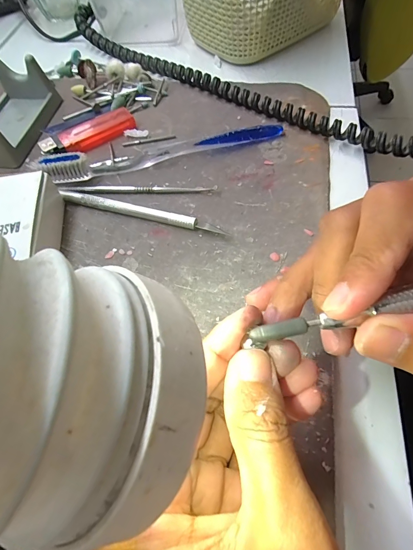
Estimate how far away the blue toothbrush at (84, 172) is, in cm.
24.9
